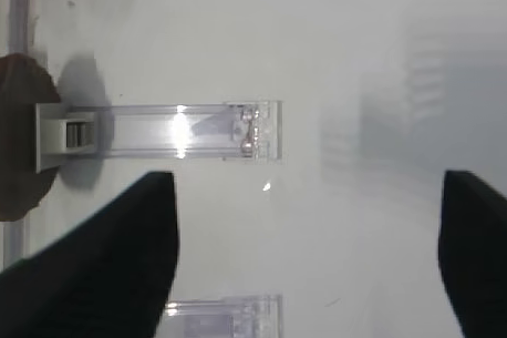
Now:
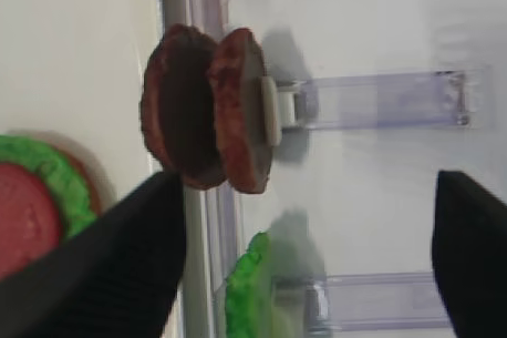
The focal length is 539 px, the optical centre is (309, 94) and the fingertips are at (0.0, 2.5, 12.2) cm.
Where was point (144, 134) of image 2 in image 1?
out of view
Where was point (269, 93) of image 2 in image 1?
[36, 121]
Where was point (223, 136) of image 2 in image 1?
out of view
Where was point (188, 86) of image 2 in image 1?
out of view
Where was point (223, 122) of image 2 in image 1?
out of view
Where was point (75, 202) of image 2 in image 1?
out of view
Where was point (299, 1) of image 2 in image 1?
[105, 28]
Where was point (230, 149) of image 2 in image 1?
out of view
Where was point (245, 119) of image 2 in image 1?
out of view
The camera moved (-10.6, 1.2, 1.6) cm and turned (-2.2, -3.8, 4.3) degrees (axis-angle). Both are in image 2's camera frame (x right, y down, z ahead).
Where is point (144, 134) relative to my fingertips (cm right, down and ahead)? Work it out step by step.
In image 1: out of view, so can't triangulate
Depth by eye ≈ 26.1 cm
Right of the camera = (x − centre x) × depth ÷ focal length = (144 − 309) × 26.1 ÷ 539 = -8.0 cm
Down from the camera = (y − centre y) × depth ÷ focal length = (134 − 94) × 26.1 ÷ 539 = 1.9 cm
Offset = (right, down, depth) − fingertips = (-8.0, 1.9, 26.1) − (0.0, 2.5, 12.2) = (-8.0, -0.6, 13.9) cm
Is that point where the fingertips would close? no
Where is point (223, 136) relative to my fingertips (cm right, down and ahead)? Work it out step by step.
In image 1: out of view, so can't triangulate
Depth by eye ≈ 25.3 cm
Right of the camera = (x − centre x) × depth ÷ focal length = (223 − 309) × 25.3 ÷ 539 = -4.0 cm
Down from the camera = (y − centre y) × depth ÷ focal length = (136 − 94) × 25.3 ÷ 539 = 2.0 cm
Offset = (right, down, depth) − fingertips = (-4.0, 2.0, 25.3) − (0.0, 2.5, 12.2) = (-4.0, -0.5, 13.1) cm
Is that point where the fingertips would close? no
